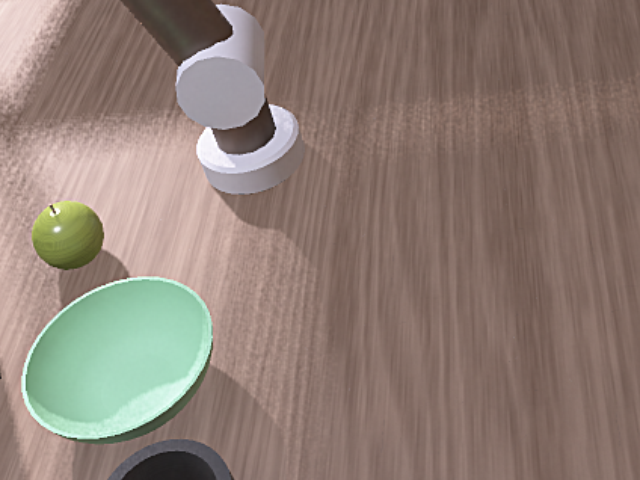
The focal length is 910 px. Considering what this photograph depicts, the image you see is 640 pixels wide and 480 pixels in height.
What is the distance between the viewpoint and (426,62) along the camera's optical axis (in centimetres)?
95.4

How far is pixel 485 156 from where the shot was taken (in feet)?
2.737

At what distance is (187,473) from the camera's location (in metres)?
0.646

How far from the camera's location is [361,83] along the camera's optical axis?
3.125 feet

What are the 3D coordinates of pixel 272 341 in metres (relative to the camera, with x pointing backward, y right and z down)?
(-0.736, -0.038, 0.082)

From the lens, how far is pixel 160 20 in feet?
2.467

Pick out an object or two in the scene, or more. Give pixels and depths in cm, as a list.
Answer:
- bowl (120, 361): 75.1 cm

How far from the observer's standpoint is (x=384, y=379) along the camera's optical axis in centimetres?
68.7

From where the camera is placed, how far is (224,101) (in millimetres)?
797

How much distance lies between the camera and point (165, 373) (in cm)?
73.2
